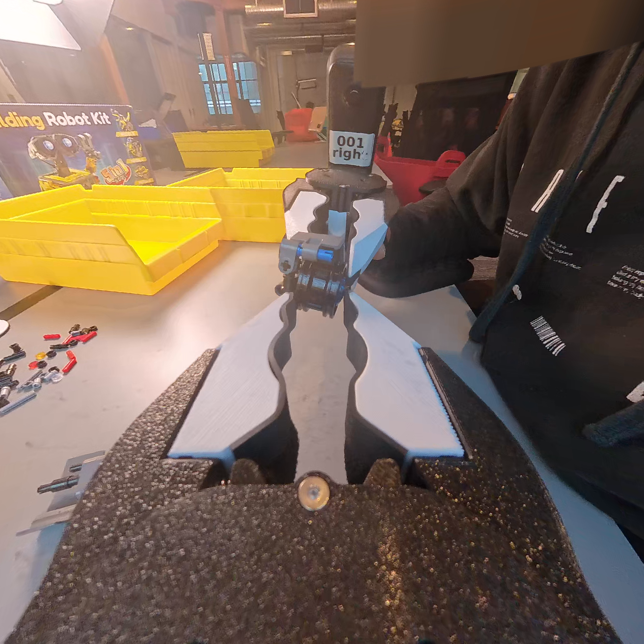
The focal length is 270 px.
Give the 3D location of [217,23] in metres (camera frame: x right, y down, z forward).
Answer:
(-1.689, -4.803, 4.354)

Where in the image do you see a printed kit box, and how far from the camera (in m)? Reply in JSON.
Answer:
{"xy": [69, 146], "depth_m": 0.493}

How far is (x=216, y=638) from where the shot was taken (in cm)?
3.7

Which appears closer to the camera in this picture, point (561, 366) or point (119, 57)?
point (561, 366)

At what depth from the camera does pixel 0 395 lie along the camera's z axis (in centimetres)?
23.9

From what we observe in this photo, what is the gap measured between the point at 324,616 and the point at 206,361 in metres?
0.07

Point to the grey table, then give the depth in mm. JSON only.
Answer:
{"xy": [174, 334], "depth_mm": 313}

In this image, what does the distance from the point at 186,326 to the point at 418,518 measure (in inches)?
13.05

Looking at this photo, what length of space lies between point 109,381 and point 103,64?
2.162 feet

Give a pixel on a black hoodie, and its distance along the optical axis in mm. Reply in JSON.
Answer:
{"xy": [557, 244], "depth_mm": 194}

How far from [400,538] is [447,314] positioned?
12.72 inches

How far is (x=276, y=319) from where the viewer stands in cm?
11.0

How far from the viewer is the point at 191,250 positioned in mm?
419

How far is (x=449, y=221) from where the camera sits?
1.207ft

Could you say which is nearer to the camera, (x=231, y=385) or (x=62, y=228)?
(x=231, y=385)

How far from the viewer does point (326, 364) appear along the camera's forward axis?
270mm

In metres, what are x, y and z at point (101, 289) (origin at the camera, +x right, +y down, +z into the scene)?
(-0.320, -0.047, 0.393)

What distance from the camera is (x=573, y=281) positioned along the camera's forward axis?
181mm

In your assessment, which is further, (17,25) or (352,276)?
(17,25)

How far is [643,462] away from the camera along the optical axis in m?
0.14
